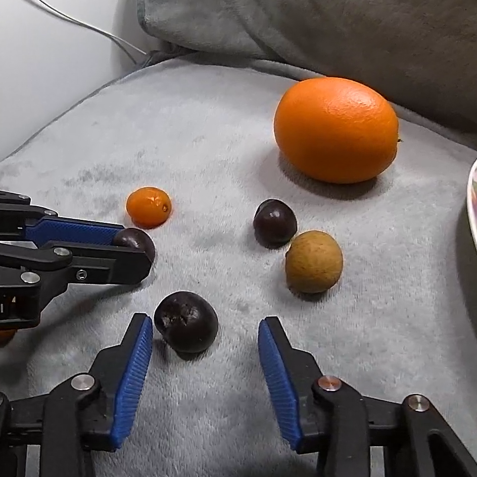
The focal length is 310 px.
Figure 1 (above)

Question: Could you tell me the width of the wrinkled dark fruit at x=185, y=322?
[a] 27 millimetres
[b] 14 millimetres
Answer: [a] 27 millimetres

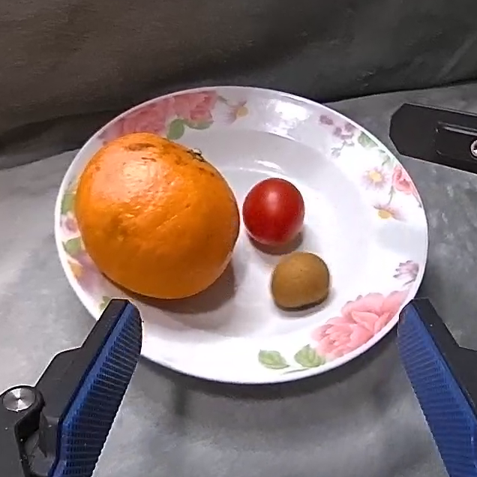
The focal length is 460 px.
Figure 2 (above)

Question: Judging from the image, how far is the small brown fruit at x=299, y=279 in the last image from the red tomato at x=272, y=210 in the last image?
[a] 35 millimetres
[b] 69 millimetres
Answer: [a] 35 millimetres

